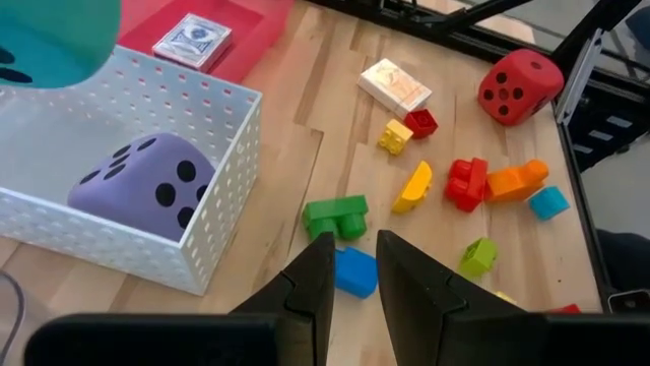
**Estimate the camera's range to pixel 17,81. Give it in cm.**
~18.2 cm

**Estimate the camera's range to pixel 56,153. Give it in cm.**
~32.7 cm

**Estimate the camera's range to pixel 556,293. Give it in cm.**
~37.1 cm

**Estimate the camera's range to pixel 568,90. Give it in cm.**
~55.0 cm

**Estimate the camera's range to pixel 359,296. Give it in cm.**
~31.2 cm

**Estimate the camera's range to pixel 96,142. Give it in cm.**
~34.1 cm

